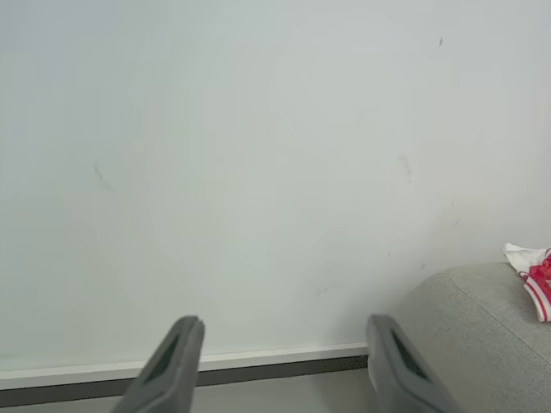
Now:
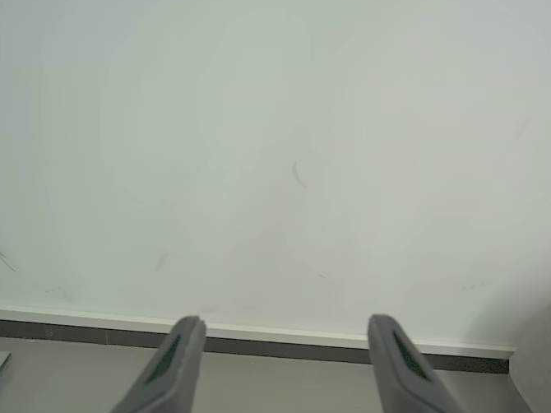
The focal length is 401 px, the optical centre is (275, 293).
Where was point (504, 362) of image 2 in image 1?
[363, 358]
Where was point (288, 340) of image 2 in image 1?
[127, 374]
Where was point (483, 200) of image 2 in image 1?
[328, 199]
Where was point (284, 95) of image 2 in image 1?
[66, 71]
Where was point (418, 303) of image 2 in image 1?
[272, 312]
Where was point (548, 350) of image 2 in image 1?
hidden
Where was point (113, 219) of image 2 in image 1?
out of view
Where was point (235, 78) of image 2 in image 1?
out of view
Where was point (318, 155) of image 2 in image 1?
[128, 152]
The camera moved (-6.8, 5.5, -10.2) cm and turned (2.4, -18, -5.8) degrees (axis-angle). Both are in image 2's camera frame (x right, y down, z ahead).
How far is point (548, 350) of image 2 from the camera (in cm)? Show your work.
Match in image 1: hidden, so can't triangulate
Depth ≈ 61.8 cm
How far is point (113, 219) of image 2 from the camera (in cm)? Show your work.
Match in image 1: out of view, so can't triangulate
Depth ≈ 64.9 cm
